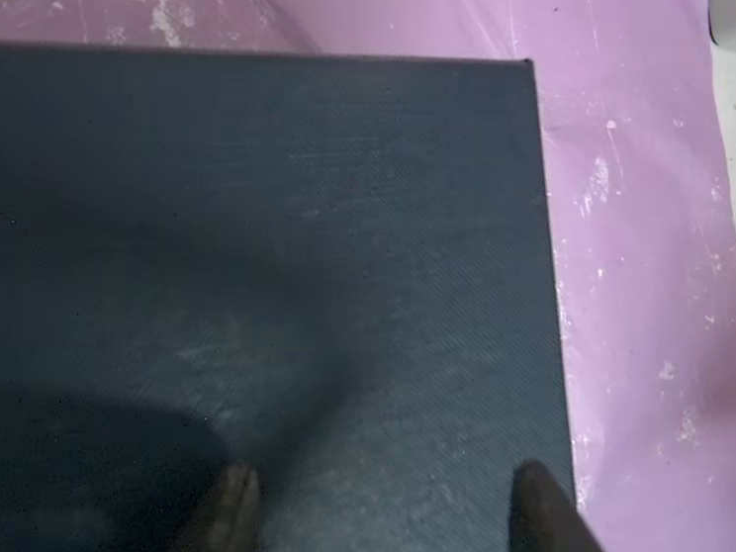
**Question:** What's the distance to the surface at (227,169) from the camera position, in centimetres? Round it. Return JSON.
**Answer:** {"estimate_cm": 10}

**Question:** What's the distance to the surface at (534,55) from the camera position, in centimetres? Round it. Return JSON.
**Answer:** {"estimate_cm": 24}

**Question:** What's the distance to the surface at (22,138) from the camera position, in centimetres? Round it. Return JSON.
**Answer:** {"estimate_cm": 8}

